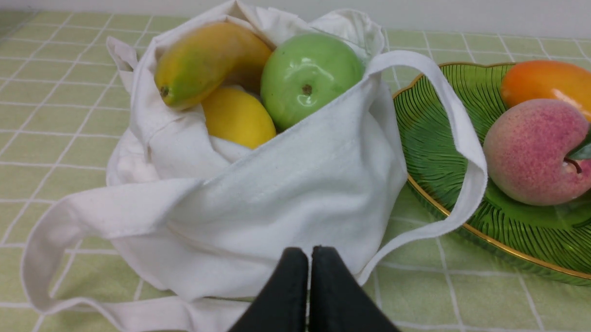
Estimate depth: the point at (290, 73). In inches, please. 11.7 in
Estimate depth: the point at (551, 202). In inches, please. 11.7 in
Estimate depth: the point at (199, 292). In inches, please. 9.1 in
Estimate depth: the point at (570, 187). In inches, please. 11.2 in
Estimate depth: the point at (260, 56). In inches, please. 13.1 in
